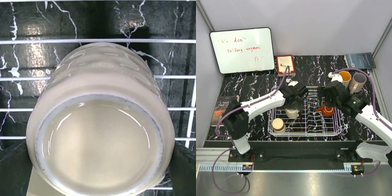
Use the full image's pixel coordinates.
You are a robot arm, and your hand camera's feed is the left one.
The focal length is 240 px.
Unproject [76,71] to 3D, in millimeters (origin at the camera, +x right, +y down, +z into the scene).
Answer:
(-12, -14, 133)

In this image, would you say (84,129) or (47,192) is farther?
(47,192)

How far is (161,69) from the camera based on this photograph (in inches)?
8.58

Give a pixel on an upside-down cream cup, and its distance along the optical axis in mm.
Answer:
(101,142), 128 mm

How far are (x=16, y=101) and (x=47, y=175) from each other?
4.66 inches

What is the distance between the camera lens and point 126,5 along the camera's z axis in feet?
0.658

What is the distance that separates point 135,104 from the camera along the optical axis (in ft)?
0.391

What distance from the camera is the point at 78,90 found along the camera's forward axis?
0.120 meters

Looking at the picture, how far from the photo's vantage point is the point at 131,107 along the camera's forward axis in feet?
0.394

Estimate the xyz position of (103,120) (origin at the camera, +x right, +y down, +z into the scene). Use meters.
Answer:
(0.003, 0.012, 0.125)

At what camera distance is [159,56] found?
8.43 inches

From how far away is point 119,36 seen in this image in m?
0.209

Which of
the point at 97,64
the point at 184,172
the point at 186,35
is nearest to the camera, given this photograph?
the point at 184,172

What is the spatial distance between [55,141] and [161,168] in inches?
2.40

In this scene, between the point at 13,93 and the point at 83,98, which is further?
the point at 13,93

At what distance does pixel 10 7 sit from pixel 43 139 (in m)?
0.132

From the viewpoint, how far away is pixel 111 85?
0.120 meters
